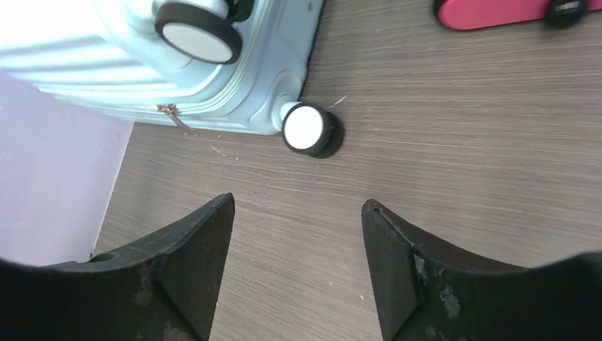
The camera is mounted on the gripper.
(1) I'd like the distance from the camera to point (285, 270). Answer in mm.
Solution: 347
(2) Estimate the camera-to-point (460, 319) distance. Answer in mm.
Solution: 62
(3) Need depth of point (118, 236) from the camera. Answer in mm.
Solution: 530
